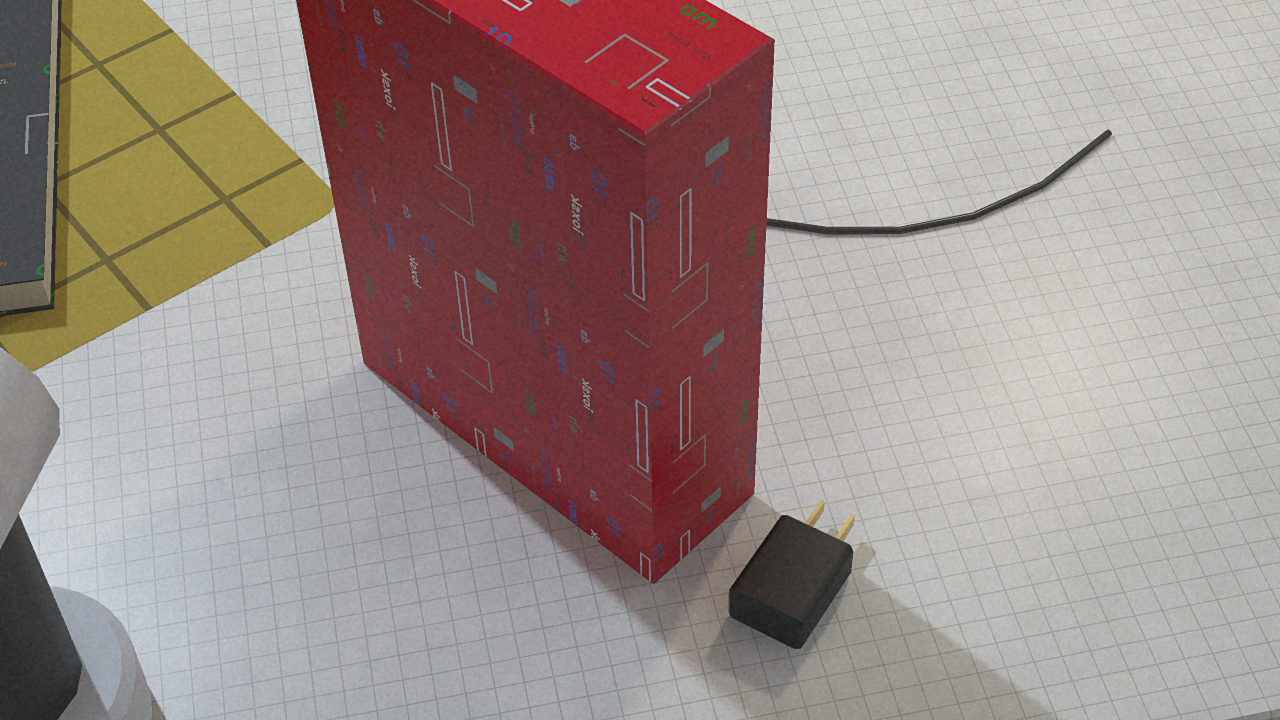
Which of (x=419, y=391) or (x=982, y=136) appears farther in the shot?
(x=982, y=136)

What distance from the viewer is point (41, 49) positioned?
35.84 inches

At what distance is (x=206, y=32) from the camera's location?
0.946 meters

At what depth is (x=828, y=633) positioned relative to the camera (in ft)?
2.357

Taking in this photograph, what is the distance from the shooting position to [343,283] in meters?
0.837

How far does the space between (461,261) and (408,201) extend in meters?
0.028

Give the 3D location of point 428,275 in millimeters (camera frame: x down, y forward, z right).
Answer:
(-31, 716, -76)

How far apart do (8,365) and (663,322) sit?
200 mm

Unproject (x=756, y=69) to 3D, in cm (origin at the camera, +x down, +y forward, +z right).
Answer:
(-8.7, 59.1, 3.5)

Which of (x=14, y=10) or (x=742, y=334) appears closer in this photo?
(x=742, y=334)

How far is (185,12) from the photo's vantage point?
95.6 cm

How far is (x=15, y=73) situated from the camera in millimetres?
900

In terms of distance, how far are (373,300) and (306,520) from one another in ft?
0.289

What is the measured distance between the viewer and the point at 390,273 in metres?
0.738

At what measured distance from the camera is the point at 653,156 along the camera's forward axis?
57.3 centimetres

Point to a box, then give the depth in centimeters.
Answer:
(561, 241), 63.2 centimeters

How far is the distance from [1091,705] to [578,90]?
0.962 feet

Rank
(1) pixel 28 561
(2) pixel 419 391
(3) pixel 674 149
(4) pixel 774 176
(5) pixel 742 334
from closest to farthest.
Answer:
1. (3) pixel 674 149
2. (1) pixel 28 561
3. (5) pixel 742 334
4. (2) pixel 419 391
5. (4) pixel 774 176
